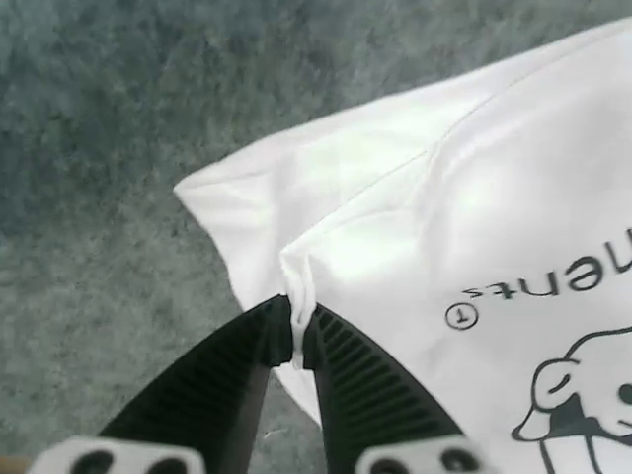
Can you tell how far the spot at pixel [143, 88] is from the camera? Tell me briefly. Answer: 13.7 cm.
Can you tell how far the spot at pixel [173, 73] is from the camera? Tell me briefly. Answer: 13.5 cm.
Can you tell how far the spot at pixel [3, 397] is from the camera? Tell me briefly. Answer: 19.7 cm.
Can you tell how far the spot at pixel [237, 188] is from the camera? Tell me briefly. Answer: 14.6 cm.
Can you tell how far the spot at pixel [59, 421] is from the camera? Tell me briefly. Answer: 20.4 cm.
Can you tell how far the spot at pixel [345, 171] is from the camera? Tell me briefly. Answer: 13.8 cm.
